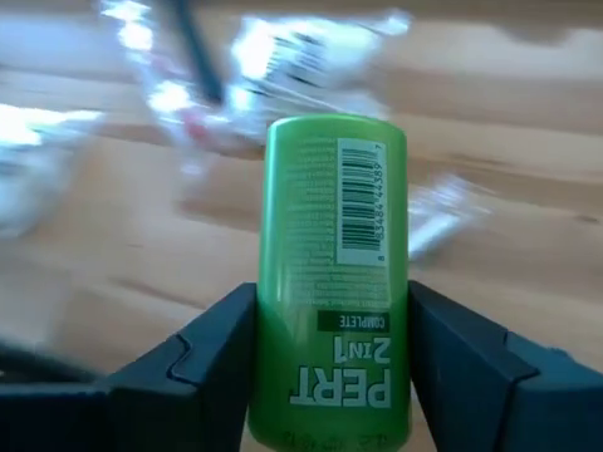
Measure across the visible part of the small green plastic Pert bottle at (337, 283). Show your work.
Physical span: about 3.4 cm
Edges: (259, 283), (406, 283)
Span in the image = 406 - 259 = 147 px
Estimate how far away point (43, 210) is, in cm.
25.0
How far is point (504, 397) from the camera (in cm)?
6.0
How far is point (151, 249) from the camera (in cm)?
22.9
